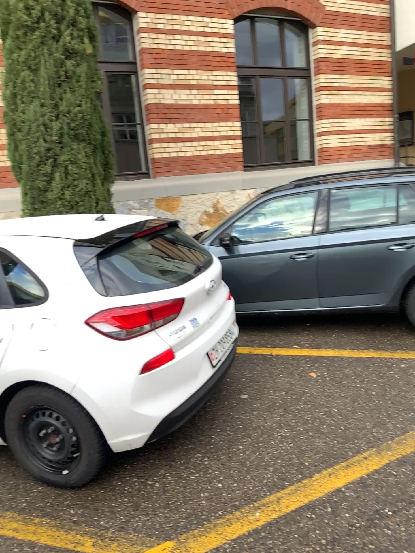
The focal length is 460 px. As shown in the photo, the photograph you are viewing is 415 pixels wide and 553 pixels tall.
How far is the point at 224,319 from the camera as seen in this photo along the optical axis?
310 cm

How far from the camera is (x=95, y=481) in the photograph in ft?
8.43

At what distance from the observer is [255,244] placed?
4785 millimetres

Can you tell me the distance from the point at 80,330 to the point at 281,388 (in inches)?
67.5

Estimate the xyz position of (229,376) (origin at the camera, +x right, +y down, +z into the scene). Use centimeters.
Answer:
(18, 86, 376)

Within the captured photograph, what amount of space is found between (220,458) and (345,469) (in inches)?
27.5

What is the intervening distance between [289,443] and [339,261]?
6.20 ft

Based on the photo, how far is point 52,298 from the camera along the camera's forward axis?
8.14ft

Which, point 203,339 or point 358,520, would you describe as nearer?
point 358,520

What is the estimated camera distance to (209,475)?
2533 mm

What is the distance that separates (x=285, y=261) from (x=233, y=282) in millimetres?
543

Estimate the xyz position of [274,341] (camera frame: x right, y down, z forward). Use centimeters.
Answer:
(65, 68, 443)

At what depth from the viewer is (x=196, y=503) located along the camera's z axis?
2.32 metres

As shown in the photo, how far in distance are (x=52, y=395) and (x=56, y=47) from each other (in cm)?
356

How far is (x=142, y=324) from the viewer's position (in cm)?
242

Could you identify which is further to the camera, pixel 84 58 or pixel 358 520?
pixel 84 58

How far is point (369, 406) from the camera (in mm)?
3086

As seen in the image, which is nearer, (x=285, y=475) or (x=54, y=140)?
(x=285, y=475)

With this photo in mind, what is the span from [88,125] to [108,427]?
3.38m

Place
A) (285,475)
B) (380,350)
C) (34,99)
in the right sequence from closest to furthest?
(285,475), (380,350), (34,99)

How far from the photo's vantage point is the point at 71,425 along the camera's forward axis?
2506 millimetres

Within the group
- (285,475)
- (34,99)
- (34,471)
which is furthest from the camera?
(34,99)

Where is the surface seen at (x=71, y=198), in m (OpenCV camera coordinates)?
(-1.41, -0.75, 4.79)
